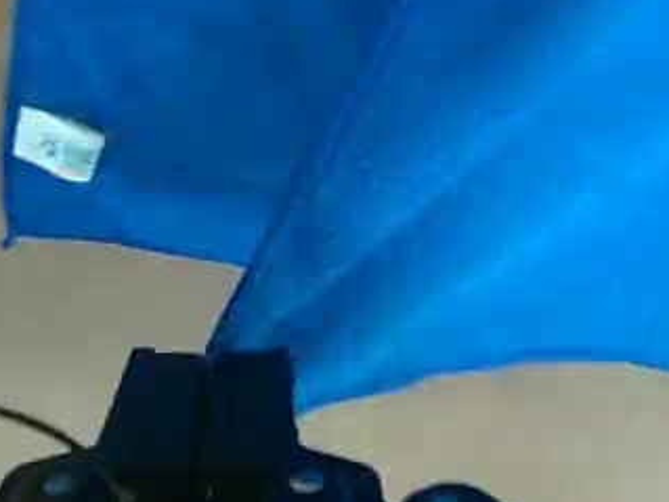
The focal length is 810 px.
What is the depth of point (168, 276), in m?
0.354
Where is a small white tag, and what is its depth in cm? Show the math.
Pixel: (61, 143)
Endpoints: (15, 132), (98, 160)
Span in the image = sqrt((98 - 15)^2 + (160 - 132)^2) = 88 px
Actual span ≈ 3.4 cm
Depth = focal length * actual span / span in the image = 810 * 3.4 / 88 = 31.3 cm
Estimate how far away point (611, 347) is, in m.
0.361
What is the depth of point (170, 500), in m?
0.111
